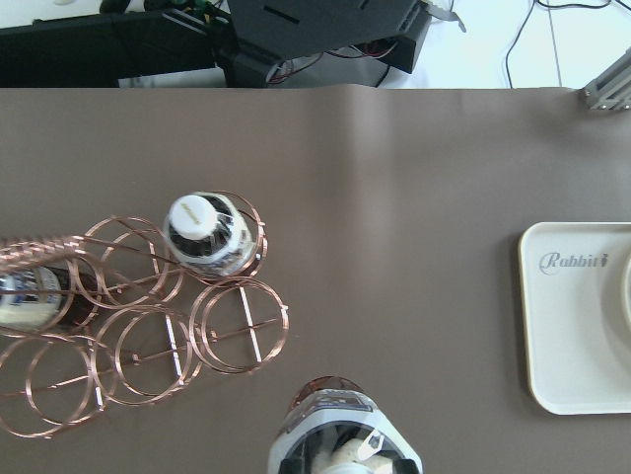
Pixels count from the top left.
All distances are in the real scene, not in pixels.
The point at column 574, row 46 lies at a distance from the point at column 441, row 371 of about 59 centimeters.
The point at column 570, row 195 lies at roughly 58 centimeters from the camera.
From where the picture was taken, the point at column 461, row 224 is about 57 centimeters away.
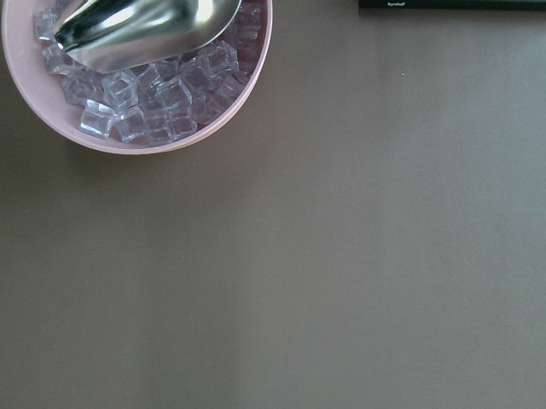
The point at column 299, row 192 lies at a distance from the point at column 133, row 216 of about 16 centimeters.
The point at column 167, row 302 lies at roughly 37 centimeters from the camera.
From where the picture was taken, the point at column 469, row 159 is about 36 centimeters away.
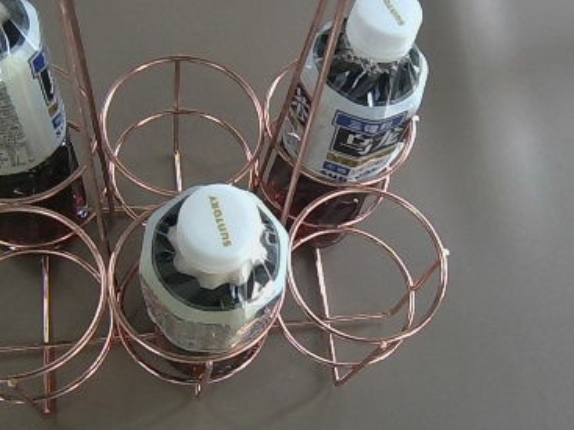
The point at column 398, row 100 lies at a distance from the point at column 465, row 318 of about 21 centimeters.
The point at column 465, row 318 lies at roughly 50 centimeters from the camera.
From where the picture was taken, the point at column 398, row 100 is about 35 centimeters away.
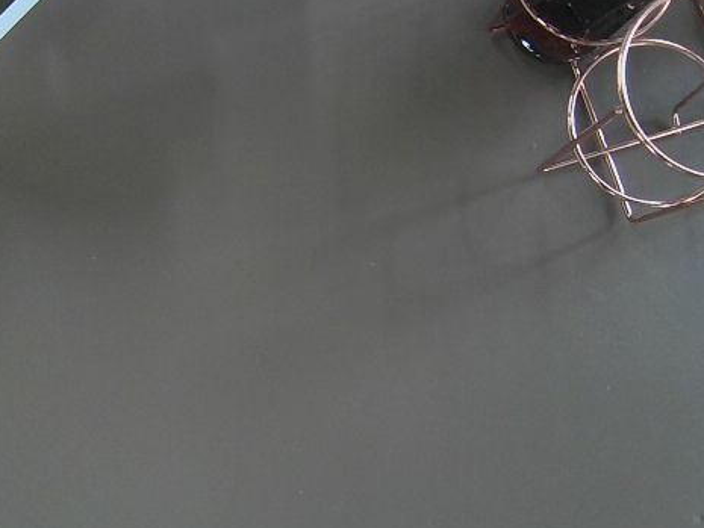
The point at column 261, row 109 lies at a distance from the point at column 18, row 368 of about 20 centimeters.
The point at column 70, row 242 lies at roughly 40 centimeters from the camera.
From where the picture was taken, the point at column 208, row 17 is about 41 centimeters away.
